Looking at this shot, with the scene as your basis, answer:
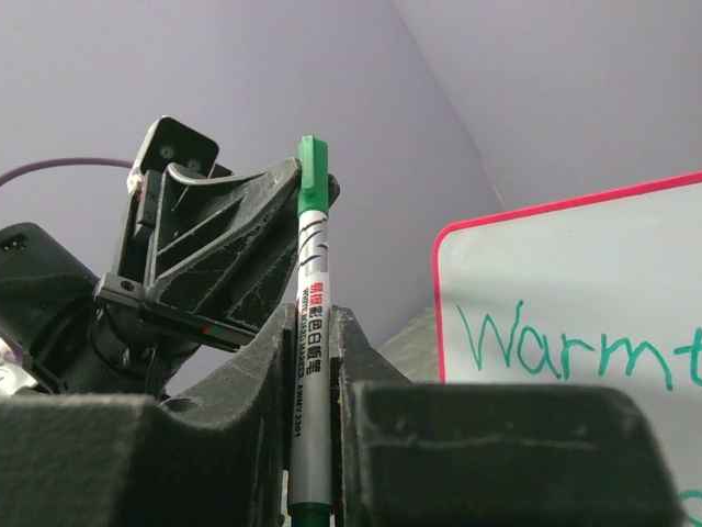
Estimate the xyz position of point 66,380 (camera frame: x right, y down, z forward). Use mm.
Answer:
(-160, 66, 261)

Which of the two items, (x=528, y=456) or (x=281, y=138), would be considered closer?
(x=528, y=456)

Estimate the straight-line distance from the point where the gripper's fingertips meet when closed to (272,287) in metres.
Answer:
0.059

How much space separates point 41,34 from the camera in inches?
25.34

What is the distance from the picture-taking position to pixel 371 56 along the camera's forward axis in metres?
0.853

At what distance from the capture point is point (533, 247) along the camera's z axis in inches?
12.27

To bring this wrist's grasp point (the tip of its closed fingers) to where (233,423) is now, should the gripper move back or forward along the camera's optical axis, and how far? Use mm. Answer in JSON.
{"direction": "back", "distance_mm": 90}

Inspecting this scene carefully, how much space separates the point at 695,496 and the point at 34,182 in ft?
2.543

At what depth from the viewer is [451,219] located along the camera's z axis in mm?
944

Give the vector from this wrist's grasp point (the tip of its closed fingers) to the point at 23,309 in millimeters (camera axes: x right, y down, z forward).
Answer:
(-167, 7, 102)

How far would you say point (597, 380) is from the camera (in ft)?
0.906

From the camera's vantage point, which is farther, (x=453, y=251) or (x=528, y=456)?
(x=453, y=251)

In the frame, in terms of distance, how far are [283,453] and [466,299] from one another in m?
0.275

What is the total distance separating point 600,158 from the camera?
72.5cm

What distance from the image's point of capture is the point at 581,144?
73.6 cm

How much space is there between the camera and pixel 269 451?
83mm

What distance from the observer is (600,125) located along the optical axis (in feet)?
2.266

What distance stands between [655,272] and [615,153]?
528mm

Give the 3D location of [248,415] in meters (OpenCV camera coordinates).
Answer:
(-0.015, 0.022, 0.069)

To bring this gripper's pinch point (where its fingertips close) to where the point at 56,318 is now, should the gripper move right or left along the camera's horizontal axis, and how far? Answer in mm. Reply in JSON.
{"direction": "left", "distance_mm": 152}

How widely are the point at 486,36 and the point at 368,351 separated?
2.539 ft

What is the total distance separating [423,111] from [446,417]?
931mm

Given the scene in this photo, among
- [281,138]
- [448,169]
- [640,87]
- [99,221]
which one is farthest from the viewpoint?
[448,169]

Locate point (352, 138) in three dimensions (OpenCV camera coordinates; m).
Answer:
(0.002, -0.221, 0.845)

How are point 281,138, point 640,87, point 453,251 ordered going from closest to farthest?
1. point 453,251
2. point 640,87
3. point 281,138

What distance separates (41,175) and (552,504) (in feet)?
2.564

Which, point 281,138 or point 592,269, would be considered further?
point 281,138
